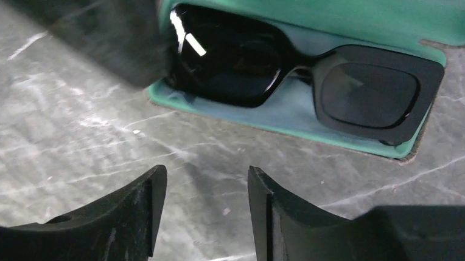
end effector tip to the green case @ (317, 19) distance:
0.104 m.
